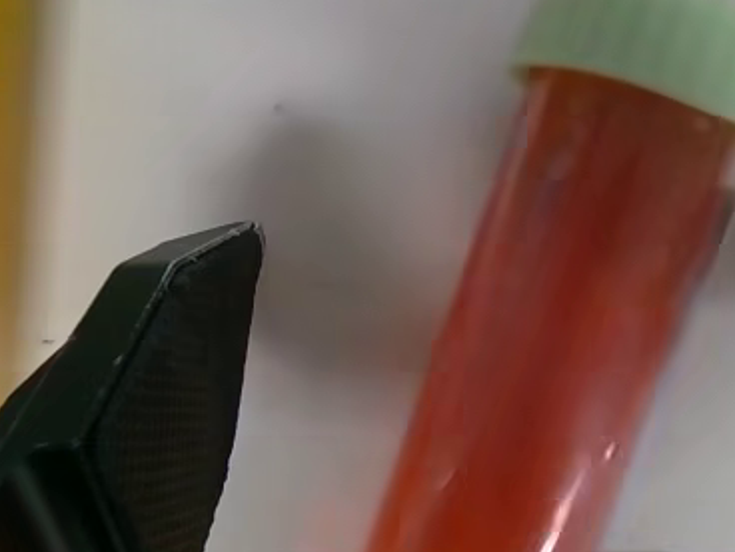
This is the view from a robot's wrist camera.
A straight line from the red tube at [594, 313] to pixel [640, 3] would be 0.037 meters long.
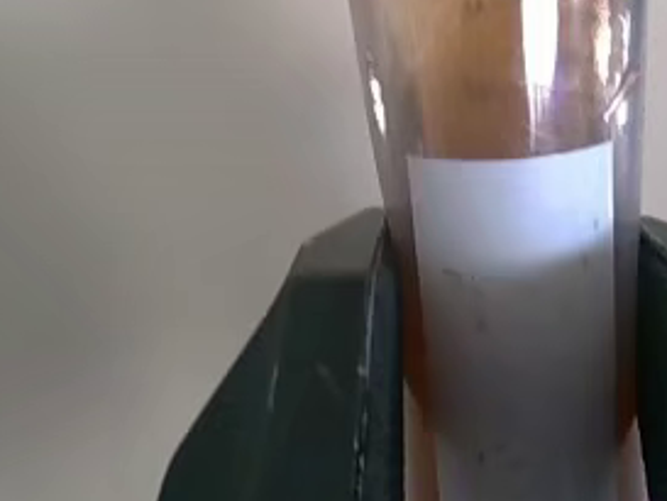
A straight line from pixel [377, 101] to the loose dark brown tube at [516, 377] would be 0.027 meters long.
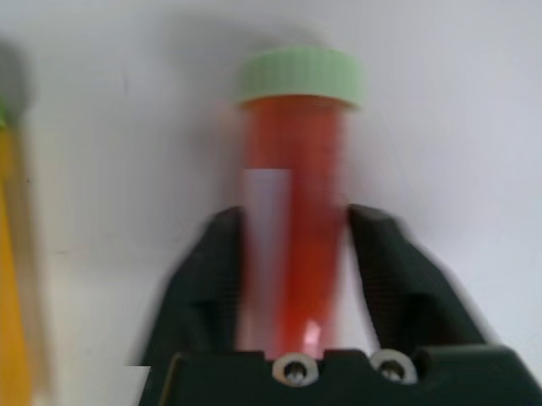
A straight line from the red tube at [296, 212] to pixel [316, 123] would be 0.024 meters long.
